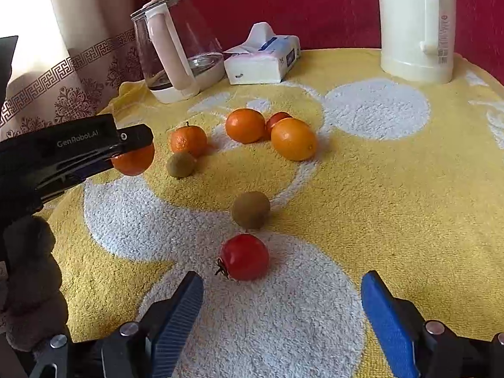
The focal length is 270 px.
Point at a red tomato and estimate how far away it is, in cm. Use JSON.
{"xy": [243, 260], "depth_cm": 15.5}
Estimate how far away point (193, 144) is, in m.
0.261
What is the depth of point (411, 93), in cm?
29.3
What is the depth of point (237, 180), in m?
0.238
